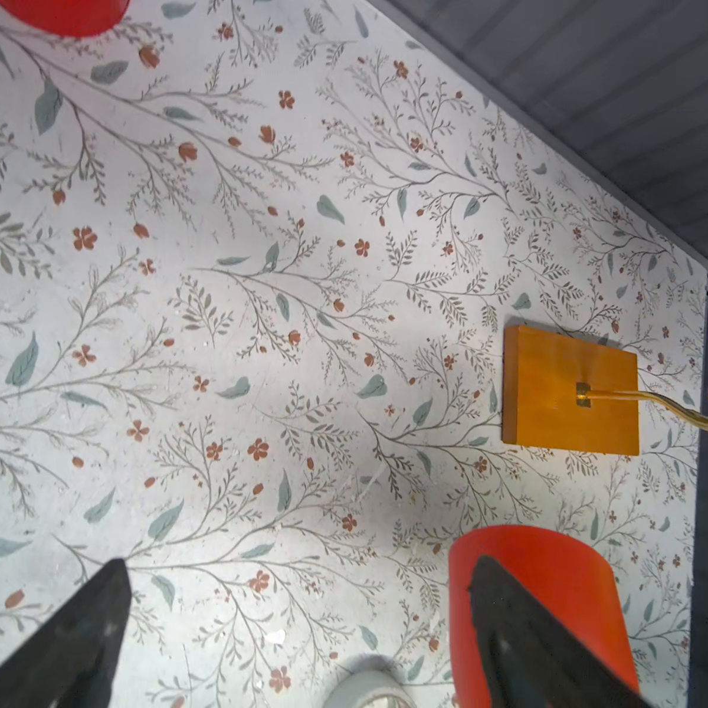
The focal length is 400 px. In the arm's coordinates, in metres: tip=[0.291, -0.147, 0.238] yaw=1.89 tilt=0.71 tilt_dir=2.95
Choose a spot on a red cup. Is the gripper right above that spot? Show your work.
Red cup: at (560, 569)
Going straight down, the gripper lands at: (177, 468)
Offset right in the picture ≈ 0.154 m
Offset up in the picture ≈ -0.031 m
Picture right, in the arm's axes = (cos(yaw), sin(yaw)) = (cos(1.89), sin(1.89)) = (-0.314, 0.949)
Picture up, in the arm's axes = (-sin(yaw), cos(yaw)) = (-0.949, -0.314)
Move = offset right × picture right + offset up × picture up = 0.154 × (-0.314, 0.949) + (-0.031) × (-0.949, -0.314) = (-0.019, 0.156) m
Goal = tip + move = (0.291, -0.147) + (-0.019, 0.156) = (0.272, 0.009) m
Length of the move = √((-0.019)² + 0.156²) = 0.157 m
Lined up (within 0.02 m)? 0.157 ≥ 0.02, so no
